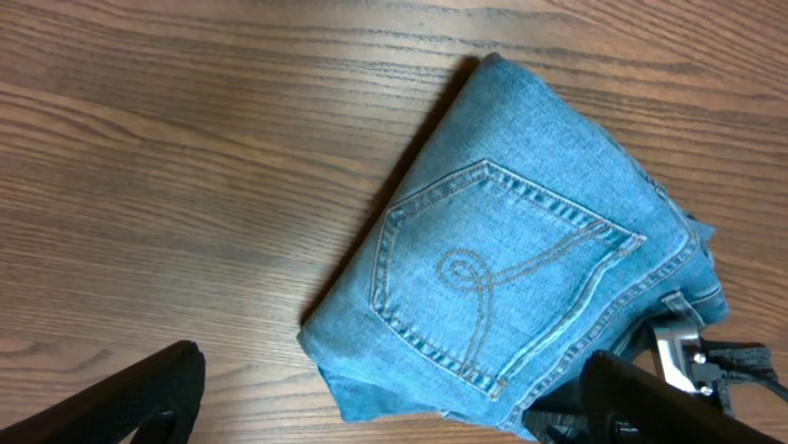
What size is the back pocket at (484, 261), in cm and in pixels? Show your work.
Physical size ≈ 12.1 cm
Opposite edges: (413, 347), (544, 190)
Size in pixels = sqrt((544 - 413)^2 + (347 - 190)^2) = 204 px
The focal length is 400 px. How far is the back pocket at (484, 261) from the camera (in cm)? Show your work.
Distance = focal length * physical size / size in pixels = 400 * 12.1 / 204 = 23.7 cm
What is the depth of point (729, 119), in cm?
28.2
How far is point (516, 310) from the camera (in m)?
0.249
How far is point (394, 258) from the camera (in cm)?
23.0
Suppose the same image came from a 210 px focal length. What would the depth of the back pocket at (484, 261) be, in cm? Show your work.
Distance = focal length * physical size / size in pixels = 210 * 12.1 / 204 = 12.5 cm
